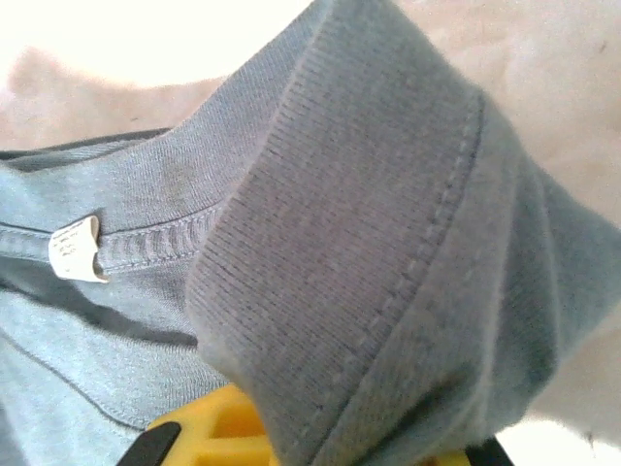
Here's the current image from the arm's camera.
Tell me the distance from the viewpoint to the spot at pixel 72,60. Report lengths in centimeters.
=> Close to 16.8cm.
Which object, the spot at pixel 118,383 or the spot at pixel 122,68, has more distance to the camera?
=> The spot at pixel 122,68 is deeper.
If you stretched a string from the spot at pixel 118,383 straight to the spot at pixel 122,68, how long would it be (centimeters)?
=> I'd say 11.9cm.
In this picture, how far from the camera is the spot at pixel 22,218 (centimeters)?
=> I'd say 12.5cm.
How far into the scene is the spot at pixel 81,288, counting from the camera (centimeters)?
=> Around 12.0cm.
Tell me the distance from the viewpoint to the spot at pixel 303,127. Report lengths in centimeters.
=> That's 6.3cm.
